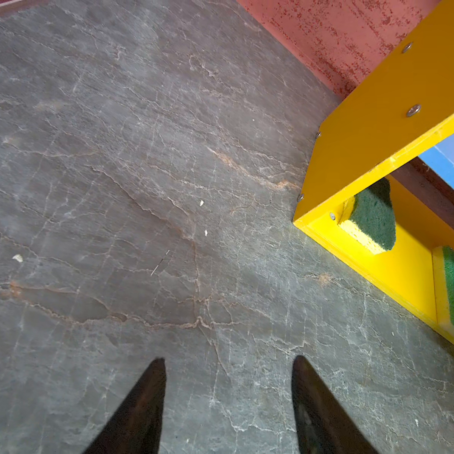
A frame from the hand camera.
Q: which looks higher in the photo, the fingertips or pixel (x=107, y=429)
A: the fingertips
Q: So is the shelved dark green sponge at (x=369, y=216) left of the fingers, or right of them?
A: right
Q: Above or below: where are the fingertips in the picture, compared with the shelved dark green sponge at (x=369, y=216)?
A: below
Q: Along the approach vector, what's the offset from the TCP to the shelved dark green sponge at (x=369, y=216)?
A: 9 inches
